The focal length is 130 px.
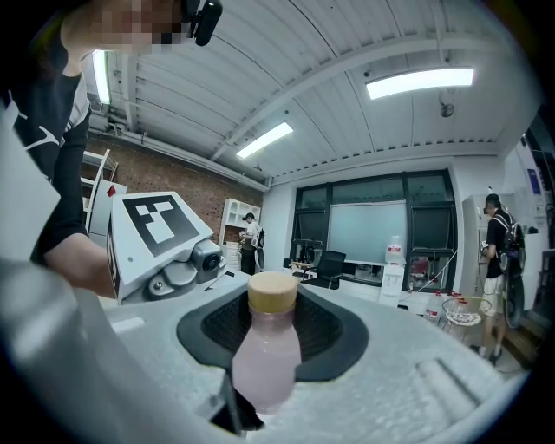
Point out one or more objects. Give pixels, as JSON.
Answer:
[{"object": "container", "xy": [267, 355]}]

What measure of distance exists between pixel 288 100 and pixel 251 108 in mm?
667

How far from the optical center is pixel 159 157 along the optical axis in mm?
2139

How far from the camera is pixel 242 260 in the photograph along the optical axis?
2873mm

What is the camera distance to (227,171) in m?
2.946

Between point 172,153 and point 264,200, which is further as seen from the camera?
point 264,200

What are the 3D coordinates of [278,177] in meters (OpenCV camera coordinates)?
(0.094, -1.238, 3.828)

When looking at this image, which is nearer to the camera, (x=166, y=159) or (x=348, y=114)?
(x=348, y=114)

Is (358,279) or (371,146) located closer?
(371,146)

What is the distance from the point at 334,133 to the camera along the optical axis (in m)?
1.895

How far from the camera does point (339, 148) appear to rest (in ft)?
7.313

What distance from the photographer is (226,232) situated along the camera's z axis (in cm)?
331.4

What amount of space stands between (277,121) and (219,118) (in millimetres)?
992

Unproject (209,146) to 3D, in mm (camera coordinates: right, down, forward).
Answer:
(-1511, -1655, 2587)

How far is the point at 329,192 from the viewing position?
121.01 inches

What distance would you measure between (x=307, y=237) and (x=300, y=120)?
2579 millimetres

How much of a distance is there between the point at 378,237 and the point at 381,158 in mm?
1539

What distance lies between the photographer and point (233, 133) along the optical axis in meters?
1.997
